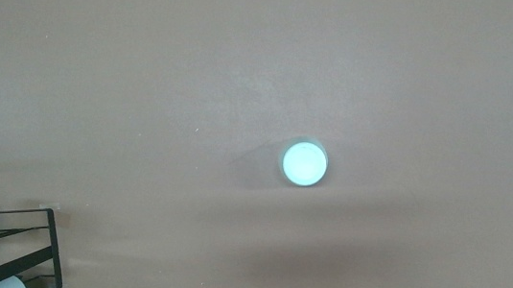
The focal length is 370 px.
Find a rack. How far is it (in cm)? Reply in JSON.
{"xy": [29, 247], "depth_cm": 57.7}
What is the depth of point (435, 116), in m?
0.56
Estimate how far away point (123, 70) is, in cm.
54.5
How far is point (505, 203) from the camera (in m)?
0.57
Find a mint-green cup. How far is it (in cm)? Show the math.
Position in the image: (304, 162)
Opposite edges: (279, 162), (327, 162)
Size in pixels = 327 - 279 = 48 px
True size ≈ 6.3 cm
Distance = focal length × true size / size in pixels = 370 × 6.3 / 48 = 48.6 cm
